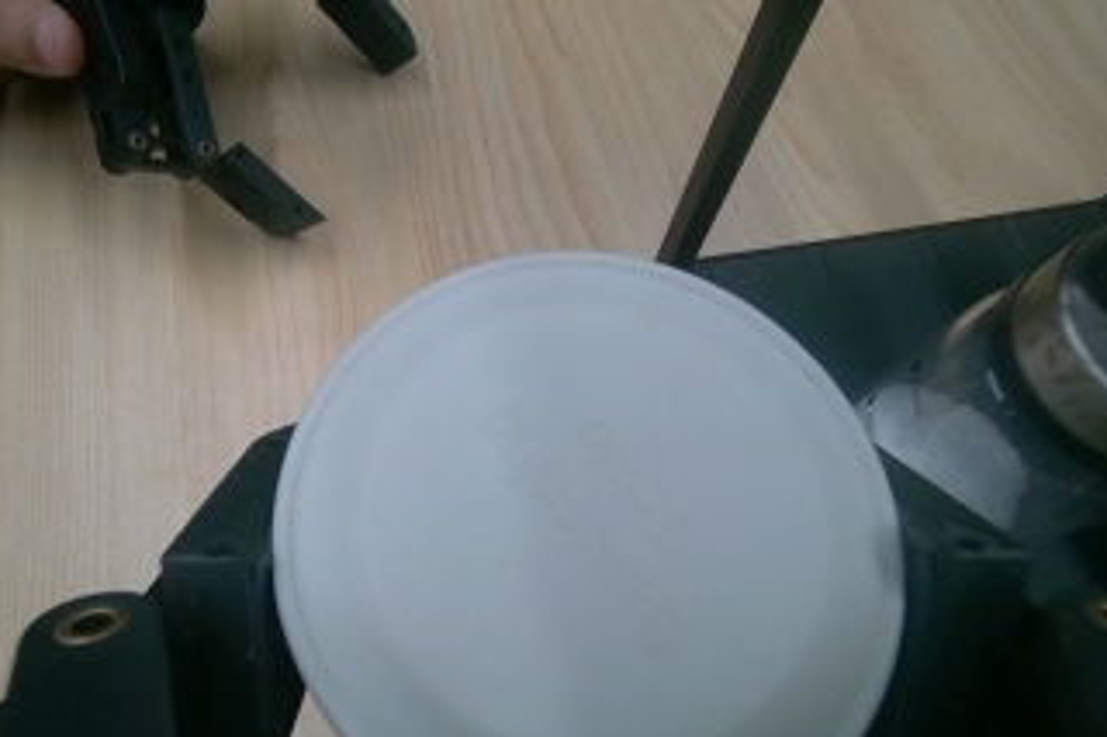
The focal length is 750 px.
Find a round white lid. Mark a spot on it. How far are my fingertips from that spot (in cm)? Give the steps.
Where the fingertips would meet: at (538, 474), depth ≈ 11.2 cm
Round white lid: at (589, 534), depth ≈ 7.4 cm
Ahead = object depth − fingertip depth = 7.4 − 11.2 = -3.8 cm
Right of the fingertips ≈ 0.2 cm
Down from the fingertips ≈ 0.3 cm
Total distance = √(ahead² + right² + down²) = √((-3.8)² + 0.2² + 0.3²) = 3.8 cm
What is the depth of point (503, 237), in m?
0.289
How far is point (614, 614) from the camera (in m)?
0.071
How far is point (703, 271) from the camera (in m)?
0.276
